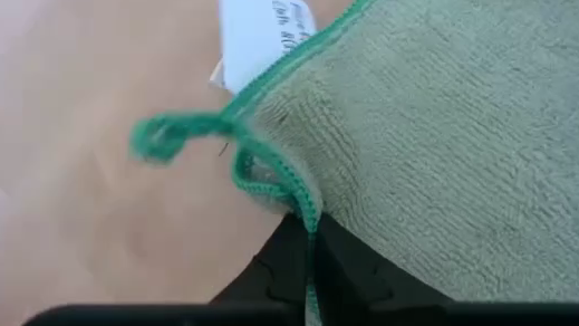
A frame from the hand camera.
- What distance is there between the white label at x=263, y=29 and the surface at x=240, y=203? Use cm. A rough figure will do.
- The distance is about 6cm.
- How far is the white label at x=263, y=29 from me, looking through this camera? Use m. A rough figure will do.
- The camera is 0.13m from the white label at x=263, y=29.
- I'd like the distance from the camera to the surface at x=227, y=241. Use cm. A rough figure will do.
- Estimated at 13cm.
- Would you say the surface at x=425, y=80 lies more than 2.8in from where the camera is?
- yes
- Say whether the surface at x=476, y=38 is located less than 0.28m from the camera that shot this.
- yes
